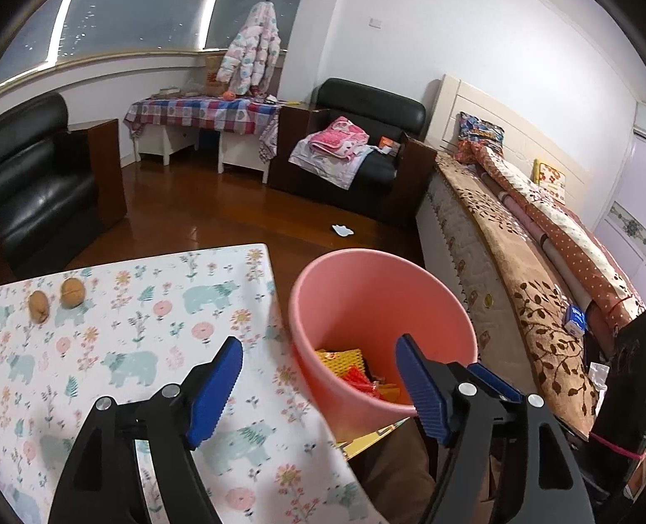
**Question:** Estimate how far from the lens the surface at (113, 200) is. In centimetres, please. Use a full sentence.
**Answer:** The estimated depth of the surface at (113, 200) from the camera is 91 cm.

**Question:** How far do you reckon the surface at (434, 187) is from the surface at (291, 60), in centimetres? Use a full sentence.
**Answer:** In the real scene, the surface at (434, 187) and the surface at (291, 60) are separated by 146 cm, point to point.

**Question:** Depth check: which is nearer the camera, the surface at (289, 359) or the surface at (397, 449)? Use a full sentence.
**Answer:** Of the surface at (289, 359) and the surface at (397, 449), the camera is closer to the surface at (289, 359).

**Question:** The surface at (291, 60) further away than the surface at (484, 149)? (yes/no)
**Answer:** Yes

